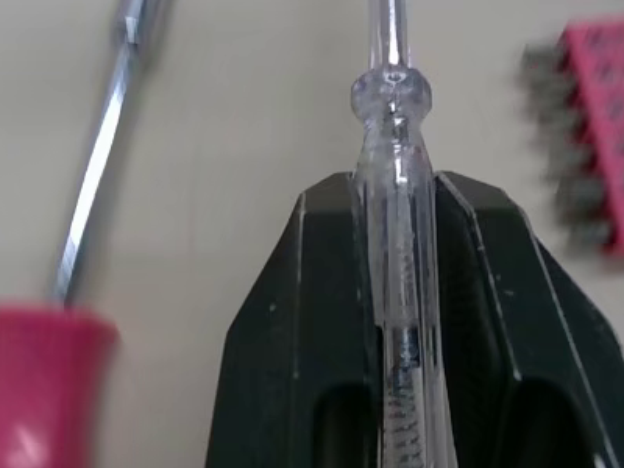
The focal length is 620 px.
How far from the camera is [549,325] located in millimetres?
61

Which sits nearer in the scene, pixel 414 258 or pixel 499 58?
pixel 414 258

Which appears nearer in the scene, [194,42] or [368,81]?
[368,81]

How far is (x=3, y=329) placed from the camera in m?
0.109

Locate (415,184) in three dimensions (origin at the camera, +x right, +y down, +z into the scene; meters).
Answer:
(0.016, -0.008, 0.092)

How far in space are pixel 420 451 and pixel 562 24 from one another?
0.322 feet

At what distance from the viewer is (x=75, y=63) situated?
0.447ft

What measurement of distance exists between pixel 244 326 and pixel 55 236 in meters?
0.072

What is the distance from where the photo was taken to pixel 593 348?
0.195ft

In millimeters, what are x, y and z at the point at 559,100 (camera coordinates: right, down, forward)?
(51, -28, 122)

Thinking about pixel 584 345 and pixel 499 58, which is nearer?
pixel 584 345

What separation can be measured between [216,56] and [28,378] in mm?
73

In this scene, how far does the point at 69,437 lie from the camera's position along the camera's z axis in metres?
0.106

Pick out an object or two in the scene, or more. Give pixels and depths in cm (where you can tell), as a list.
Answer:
- steel shaft (80, 228): 12.3 cm
- clear-handled tester screwdriver (390, 111)

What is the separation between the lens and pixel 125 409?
0.111 meters

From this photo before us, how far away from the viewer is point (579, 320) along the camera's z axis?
0.061 metres

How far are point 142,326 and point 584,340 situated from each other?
81 millimetres

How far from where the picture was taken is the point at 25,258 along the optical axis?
0.122m
